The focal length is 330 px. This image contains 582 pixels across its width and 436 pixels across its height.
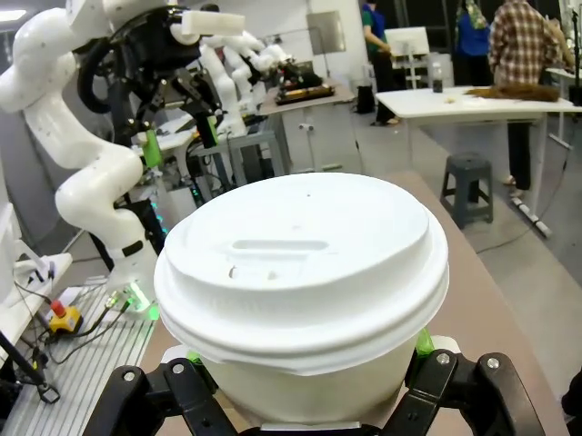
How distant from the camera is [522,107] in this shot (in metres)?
1.307

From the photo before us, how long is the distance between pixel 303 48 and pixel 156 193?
467.0 cm

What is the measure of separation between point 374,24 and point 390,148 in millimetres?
1729

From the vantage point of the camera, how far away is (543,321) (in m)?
1.299

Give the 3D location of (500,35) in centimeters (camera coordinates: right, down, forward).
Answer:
(143.1, -128.9, 167.1)

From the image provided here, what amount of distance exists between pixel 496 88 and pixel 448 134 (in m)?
2.262

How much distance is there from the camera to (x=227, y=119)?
210.3cm

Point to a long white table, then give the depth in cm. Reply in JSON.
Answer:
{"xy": [474, 98], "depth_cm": 150.8}

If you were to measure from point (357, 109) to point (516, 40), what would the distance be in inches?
141.56

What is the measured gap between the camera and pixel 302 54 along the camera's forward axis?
5706 millimetres

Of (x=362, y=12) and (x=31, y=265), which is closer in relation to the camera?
(x=31, y=265)

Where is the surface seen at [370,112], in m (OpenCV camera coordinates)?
(1.259, -1.779, 4.951)

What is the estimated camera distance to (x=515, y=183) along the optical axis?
7.795 feet

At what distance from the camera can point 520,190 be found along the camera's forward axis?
2280 mm

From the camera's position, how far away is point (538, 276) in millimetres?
1551

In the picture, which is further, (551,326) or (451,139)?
(451,139)

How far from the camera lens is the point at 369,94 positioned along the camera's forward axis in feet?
15.989

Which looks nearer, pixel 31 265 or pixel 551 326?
pixel 31 265

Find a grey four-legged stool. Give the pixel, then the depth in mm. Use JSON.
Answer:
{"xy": [468, 187], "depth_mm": 2015}
